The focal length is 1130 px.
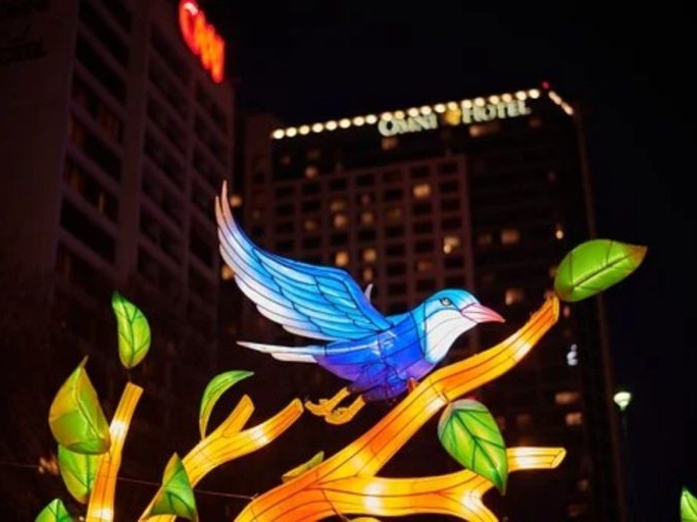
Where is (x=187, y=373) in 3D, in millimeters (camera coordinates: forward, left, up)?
(32934, 4681, -3274)

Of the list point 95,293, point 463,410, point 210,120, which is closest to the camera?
point 463,410

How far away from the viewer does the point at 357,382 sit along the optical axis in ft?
53.6

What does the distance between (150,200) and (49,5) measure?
10.3 m

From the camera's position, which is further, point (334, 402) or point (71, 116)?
point (71, 116)

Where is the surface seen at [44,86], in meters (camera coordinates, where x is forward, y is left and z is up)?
(47.50, 12.71, 7.32)

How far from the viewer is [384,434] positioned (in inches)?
619

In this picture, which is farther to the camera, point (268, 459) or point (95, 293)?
point (95, 293)

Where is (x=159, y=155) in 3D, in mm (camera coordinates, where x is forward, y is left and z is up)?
(57089, 9498, 5314)

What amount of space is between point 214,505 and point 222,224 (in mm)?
15670

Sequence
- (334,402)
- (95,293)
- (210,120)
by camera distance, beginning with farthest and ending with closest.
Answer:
(210,120) > (95,293) > (334,402)

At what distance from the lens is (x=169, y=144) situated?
58022 mm

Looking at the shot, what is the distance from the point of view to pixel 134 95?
5491 centimetres

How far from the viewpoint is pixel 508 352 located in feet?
50.0

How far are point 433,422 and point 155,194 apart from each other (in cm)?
2207

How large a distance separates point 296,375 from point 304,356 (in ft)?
57.8

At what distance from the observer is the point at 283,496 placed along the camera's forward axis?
1586cm

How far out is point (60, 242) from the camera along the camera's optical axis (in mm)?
44328

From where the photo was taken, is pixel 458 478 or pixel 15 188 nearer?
pixel 458 478

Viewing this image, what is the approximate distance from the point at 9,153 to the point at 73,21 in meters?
6.45

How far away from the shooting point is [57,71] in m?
47.6

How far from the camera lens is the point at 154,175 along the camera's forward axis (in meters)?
55.6

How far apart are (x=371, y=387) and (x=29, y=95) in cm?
3540
